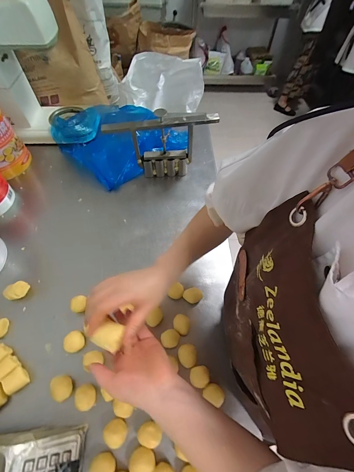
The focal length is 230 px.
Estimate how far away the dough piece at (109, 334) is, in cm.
34.0
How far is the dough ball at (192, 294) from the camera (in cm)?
58.3
